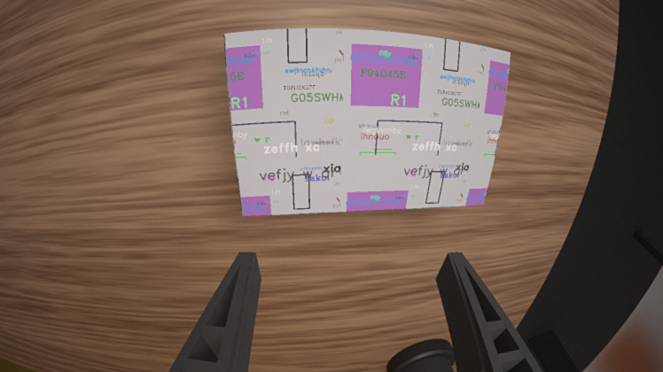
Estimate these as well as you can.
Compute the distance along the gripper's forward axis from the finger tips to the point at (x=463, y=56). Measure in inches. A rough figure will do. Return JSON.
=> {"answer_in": 4}
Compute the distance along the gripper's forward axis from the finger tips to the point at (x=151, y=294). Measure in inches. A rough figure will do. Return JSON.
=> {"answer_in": 3}
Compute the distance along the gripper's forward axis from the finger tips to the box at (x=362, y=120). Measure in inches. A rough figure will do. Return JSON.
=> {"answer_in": 3}
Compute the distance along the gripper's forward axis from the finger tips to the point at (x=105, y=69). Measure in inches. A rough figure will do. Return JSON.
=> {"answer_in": 4}
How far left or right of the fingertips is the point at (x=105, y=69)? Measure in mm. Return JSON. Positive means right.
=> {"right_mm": -151}
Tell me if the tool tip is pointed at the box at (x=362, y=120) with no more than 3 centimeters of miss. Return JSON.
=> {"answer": true}
